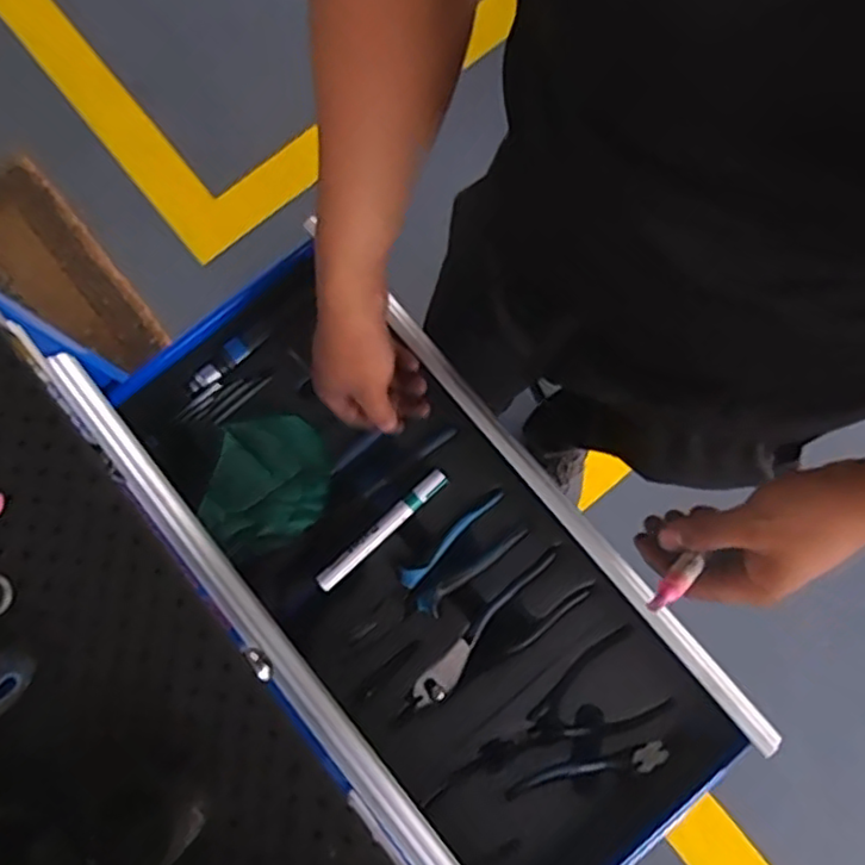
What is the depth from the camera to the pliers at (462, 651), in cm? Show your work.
Edge pixels: (411, 688), (557, 558)
Actual span across the view: about 16.8 cm
Apparent span = sqrt((557 - 411)^2 + (688 - 558)^2) = 195 px
Focal length: about 740 px
Distance from the camera = focal length * actual span / apparent span = 740 * 16.8 / 195 = 63.8 cm
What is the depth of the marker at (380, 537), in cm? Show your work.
Edge pixels: (320, 587), (444, 473)
Actual span across the view: about 14.8 cm
Apparent span = sqrt((444 - 320)^2 + (587 - 473)^2) = 168 px
Distance from the camera = focal length * actual span / apparent span = 740 * 14.8 / 168 = 65.2 cm
